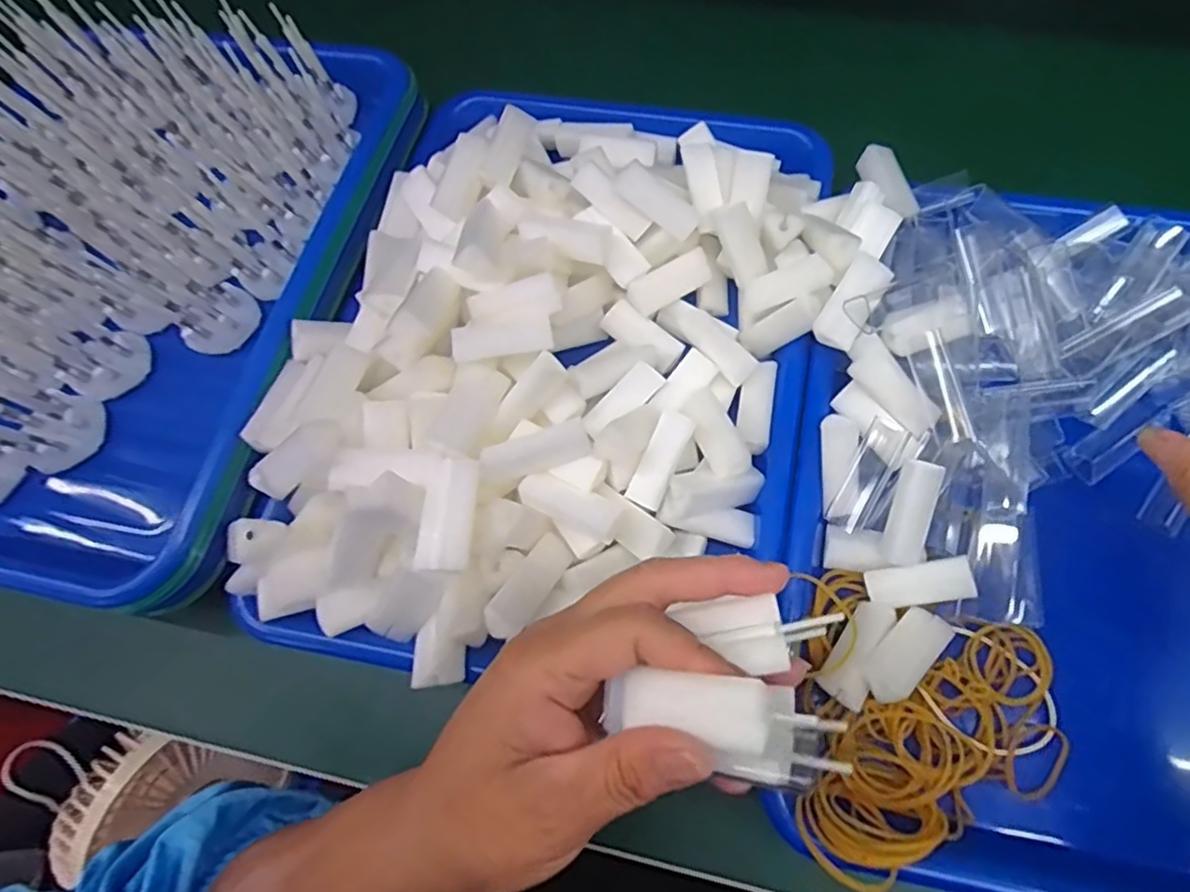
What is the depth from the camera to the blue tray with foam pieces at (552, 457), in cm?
33.3
